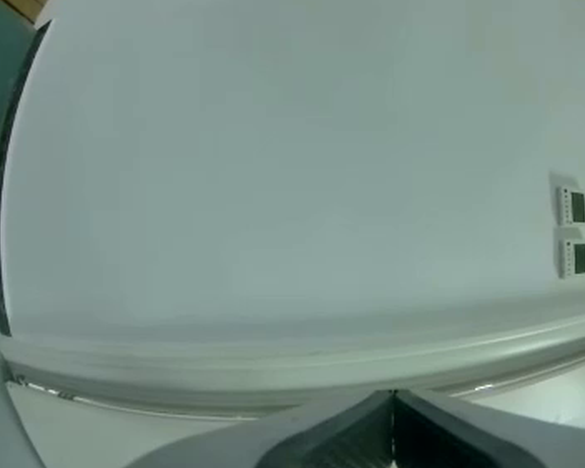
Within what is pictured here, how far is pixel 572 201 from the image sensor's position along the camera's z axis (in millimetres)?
309

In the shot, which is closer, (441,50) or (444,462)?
(444,462)

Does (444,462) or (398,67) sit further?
(398,67)

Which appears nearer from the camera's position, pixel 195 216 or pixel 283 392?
pixel 283 392

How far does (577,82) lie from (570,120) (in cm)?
15.7

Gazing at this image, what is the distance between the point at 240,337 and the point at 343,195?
27.5 centimetres

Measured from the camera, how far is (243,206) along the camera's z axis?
0.410 meters

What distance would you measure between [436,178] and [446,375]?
13.49 inches

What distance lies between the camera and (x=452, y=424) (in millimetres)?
53

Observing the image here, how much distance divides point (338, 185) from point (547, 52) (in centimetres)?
66.2

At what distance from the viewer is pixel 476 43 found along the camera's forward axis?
37.9cm

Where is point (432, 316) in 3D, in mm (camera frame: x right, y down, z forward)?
(220, 134, 344)

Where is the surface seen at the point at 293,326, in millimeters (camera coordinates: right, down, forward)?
(-4, 140, 379)

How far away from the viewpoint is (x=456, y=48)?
384 millimetres

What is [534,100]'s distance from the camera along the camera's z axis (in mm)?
347

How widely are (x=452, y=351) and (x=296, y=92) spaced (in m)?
0.512

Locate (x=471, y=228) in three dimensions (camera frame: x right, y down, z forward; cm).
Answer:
(29.4, -1.7, 34.9)

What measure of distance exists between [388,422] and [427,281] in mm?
326

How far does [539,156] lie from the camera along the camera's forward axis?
336 mm

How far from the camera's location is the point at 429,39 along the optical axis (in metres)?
0.394

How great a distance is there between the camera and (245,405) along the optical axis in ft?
1.212
